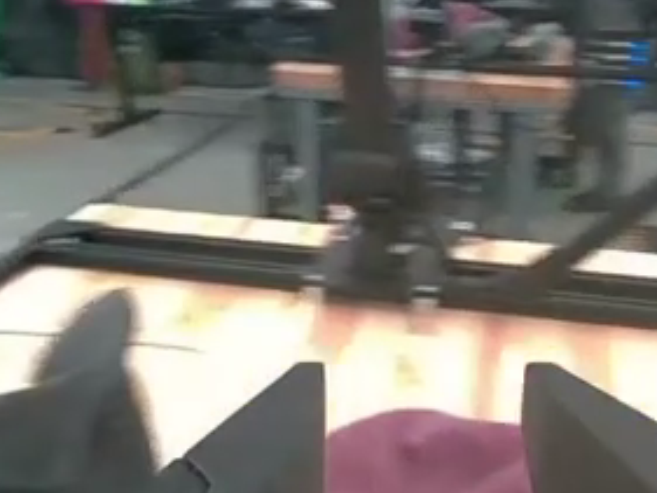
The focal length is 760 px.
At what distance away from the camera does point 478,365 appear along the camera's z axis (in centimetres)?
61.7

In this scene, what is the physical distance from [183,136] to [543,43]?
3039 millimetres

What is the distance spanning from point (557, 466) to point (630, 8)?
2444mm

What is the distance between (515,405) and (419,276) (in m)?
0.194

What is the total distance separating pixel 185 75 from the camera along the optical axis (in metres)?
5.509

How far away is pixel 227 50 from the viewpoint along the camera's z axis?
5361mm

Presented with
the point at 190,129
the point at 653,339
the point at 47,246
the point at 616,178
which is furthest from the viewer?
the point at 190,129

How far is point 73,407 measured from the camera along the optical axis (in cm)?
24.0

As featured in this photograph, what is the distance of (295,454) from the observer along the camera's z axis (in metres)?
0.077

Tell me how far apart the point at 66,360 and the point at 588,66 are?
197.4cm

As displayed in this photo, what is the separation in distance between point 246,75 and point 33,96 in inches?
61.88

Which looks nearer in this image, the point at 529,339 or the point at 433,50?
the point at 529,339

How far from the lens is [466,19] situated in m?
2.118

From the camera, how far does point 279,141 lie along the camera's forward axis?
2.840 m

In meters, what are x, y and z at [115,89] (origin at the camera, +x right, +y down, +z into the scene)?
(-1.422, -1.048, 5.170)

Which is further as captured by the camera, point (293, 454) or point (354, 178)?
point (354, 178)

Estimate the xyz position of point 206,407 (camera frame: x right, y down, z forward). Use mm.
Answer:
(-91, 121, 569)

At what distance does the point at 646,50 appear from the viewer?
2029 mm

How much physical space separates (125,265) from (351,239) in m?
0.237

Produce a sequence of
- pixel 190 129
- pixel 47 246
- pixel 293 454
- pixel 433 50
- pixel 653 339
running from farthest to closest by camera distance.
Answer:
pixel 190 129
pixel 433 50
pixel 47 246
pixel 653 339
pixel 293 454

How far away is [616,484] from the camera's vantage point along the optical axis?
74 millimetres

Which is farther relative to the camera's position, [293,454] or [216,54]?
[216,54]

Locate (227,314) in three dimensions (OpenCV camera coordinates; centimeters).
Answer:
(-9.3, 6.4, 71.1)
